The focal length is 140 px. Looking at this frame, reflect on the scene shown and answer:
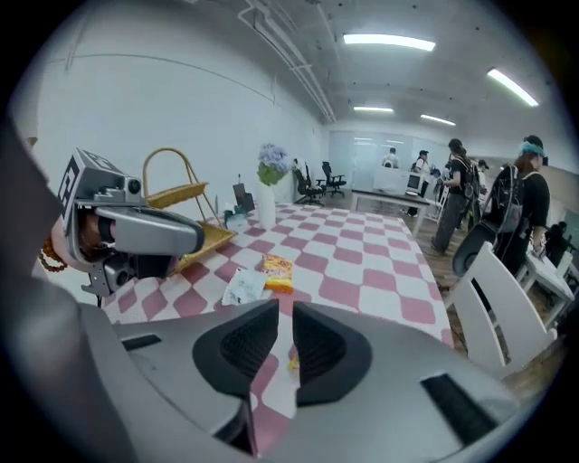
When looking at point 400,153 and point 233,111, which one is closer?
point 233,111

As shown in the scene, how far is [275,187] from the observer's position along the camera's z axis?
91.24 inches

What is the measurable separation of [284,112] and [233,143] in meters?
1.44

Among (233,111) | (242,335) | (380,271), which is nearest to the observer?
(242,335)

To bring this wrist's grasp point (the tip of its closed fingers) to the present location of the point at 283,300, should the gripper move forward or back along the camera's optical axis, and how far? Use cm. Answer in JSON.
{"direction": "forward", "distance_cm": 15.6}

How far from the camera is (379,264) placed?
33.0cm

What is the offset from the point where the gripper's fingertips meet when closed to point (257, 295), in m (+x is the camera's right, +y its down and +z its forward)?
(-0.055, 0.079, 0.149)

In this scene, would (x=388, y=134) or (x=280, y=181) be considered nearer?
(x=280, y=181)

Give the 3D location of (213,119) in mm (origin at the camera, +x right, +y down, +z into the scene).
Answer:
(-757, -1126, 1063)

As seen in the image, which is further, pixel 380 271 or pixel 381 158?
pixel 381 158

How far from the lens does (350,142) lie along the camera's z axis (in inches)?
146.45

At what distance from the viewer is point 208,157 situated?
115.2 centimetres

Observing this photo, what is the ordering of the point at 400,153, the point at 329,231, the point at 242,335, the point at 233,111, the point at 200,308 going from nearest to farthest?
the point at 242,335
the point at 200,308
the point at 329,231
the point at 233,111
the point at 400,153

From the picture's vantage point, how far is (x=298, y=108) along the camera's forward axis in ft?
7.89

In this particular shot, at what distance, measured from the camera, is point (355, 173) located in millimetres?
3982

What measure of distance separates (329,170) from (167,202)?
4.13 metres

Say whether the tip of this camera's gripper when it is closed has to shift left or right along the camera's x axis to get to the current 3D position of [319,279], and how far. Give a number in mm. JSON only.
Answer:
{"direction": "right", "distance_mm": 82}

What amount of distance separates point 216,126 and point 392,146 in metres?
4.40

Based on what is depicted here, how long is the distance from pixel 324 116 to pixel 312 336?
549.0 cm

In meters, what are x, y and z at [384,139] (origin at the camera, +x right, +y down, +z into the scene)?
(2.826, -2.666, 3.092)

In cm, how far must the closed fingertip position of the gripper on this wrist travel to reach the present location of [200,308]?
25.0

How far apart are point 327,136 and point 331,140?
0.20 meters

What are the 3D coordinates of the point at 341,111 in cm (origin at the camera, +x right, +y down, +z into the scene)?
(173.8, -386.2, 344.7)

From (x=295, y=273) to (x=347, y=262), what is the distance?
14.9 cm

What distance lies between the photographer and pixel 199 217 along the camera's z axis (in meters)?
1.20

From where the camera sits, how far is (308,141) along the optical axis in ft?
10.04

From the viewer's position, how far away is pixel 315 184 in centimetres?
304.0
